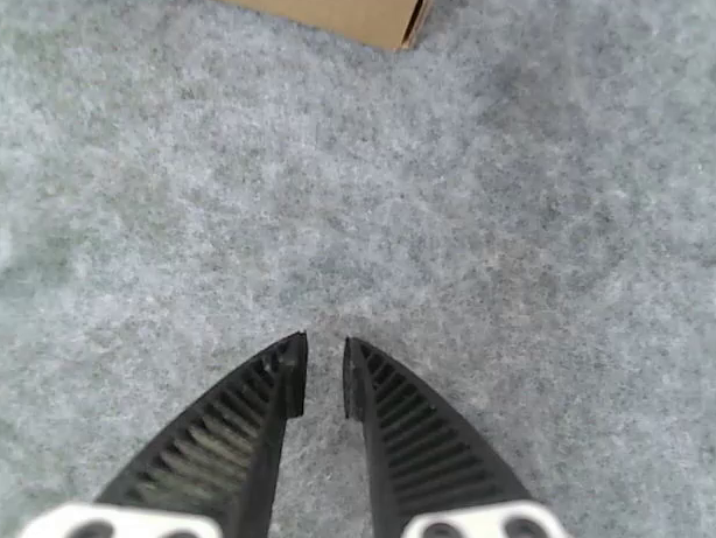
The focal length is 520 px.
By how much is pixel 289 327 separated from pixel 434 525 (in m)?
0.073

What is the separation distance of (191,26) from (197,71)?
13mm

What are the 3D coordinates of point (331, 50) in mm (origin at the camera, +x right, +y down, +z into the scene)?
(-7, -60, 146)

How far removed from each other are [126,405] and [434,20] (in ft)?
0.434

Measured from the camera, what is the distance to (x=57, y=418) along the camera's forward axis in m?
0.132

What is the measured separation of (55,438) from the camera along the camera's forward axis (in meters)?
0.131

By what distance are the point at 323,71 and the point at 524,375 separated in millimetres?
99

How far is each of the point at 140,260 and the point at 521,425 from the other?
0.109 m

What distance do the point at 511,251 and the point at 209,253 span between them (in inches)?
3.20

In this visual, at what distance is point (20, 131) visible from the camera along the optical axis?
5.39 inches

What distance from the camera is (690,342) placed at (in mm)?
147

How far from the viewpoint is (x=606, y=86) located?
5.92 inches

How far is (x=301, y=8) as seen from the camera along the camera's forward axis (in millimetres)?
138

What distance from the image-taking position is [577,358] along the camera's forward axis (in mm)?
144

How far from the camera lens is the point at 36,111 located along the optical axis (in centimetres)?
13.8

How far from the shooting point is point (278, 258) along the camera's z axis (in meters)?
0.139

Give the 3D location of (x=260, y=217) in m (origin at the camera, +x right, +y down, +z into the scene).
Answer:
(-0.026, -0.014, 0.140)

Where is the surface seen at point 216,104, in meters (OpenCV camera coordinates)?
(-0.038, -0.044, 0.142)
